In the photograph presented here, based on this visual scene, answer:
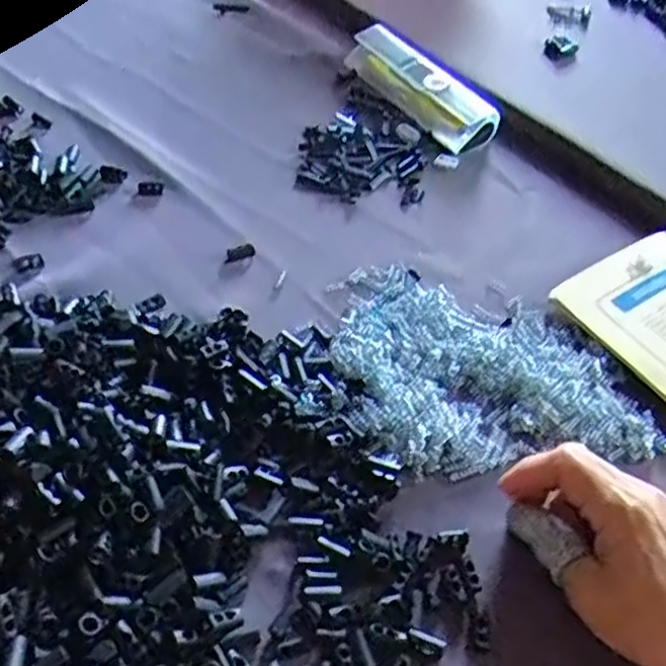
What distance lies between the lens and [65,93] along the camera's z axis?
1.990ft

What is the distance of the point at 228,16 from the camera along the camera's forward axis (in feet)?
2.337

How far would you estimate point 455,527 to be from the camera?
0.380 meters

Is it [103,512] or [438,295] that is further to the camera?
[438,295]

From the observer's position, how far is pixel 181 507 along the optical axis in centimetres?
35.4

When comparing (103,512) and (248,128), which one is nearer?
(103,512)

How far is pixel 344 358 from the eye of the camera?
43.7 centimetres

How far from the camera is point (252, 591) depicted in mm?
348

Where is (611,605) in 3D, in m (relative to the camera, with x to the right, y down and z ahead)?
(0.126, 0.123, 0.328)

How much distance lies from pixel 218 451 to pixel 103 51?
437 mm

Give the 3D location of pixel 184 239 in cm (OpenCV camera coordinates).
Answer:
(-10.4, -6.6, 50.9)

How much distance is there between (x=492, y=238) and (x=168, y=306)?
0.244 metres

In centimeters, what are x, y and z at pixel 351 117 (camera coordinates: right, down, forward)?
(1.6, -18.1, 61.2)

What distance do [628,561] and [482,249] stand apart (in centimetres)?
26.6

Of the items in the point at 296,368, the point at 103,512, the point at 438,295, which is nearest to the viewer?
the point at 103,512

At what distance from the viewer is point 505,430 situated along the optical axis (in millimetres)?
423

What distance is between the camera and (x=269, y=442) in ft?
1.293

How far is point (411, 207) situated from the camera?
554 mm

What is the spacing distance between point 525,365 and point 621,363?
65 millimetres

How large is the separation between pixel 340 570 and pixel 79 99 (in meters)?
0.449

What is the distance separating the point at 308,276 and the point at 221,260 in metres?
0.061

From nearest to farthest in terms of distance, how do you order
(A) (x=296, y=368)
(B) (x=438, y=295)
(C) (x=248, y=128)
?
1. (A) (x=296, y=368)
2. (B) (x=438, y=295)
3. (C) (x=248, y=128)

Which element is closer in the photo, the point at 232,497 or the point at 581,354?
the point at 232,497
